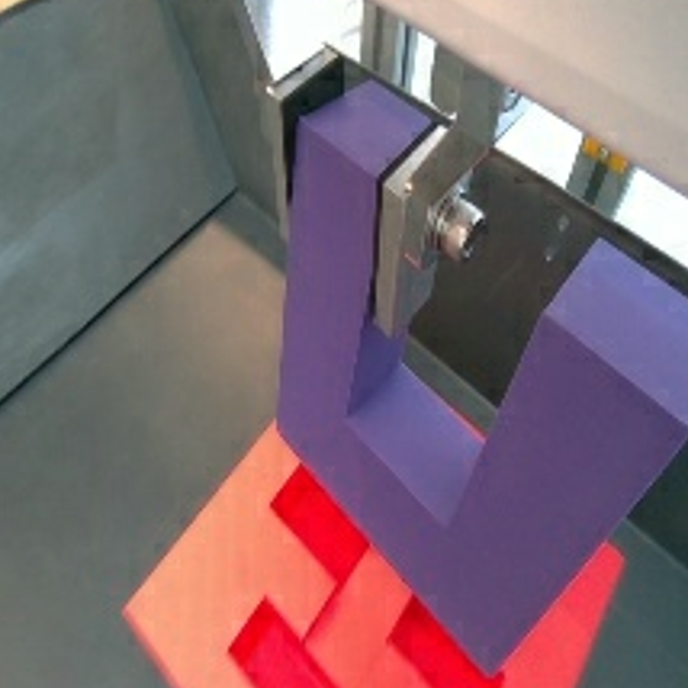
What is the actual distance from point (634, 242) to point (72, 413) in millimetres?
444

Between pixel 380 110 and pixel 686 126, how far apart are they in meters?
0.087

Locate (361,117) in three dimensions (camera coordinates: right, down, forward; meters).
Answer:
(0.005, -0.045, 0.136)

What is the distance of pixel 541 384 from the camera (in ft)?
0.358

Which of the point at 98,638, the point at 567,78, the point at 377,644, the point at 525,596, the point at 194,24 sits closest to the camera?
the point at 567,78

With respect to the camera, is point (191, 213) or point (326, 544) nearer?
point (326, 544)

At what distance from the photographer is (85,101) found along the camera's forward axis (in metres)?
0.476

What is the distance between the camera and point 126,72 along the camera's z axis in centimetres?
49.9

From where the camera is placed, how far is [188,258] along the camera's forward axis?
0.513 m

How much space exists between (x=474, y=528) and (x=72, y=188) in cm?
46.3

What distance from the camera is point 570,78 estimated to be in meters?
0.069

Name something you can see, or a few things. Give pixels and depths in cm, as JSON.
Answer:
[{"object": "block", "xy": [615, 403], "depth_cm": 9.8}, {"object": "red board", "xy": [245, 583], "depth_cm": 31.5}]

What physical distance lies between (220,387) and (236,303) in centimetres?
7.4

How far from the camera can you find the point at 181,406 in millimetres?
433

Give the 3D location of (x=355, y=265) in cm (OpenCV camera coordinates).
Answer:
(0.3, -1.6, 13.7)

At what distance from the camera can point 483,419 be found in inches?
17.13

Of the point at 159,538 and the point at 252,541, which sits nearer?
the point at 252,541

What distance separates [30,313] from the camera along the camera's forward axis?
0.440 metres
